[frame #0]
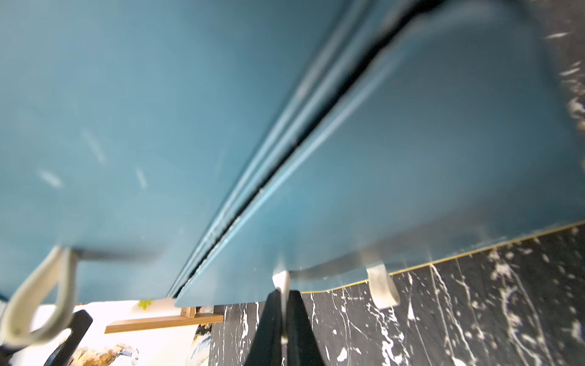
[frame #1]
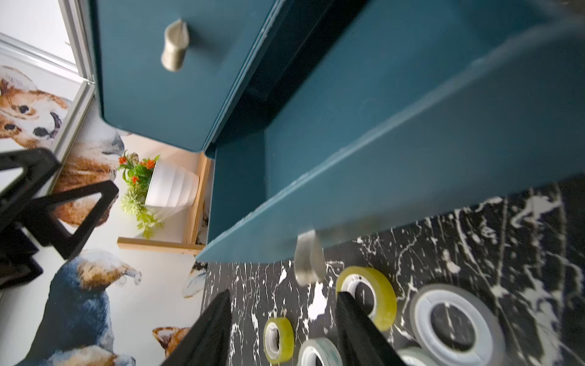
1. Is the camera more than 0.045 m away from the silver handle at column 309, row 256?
Yep
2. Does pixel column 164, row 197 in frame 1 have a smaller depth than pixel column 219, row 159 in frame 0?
Nope
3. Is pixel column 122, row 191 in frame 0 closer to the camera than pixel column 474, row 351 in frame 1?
Yep
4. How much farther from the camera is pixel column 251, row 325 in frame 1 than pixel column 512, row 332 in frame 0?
0.232 m
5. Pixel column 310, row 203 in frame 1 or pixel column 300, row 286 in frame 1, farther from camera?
Pixel column 300, row 286 in frame 1
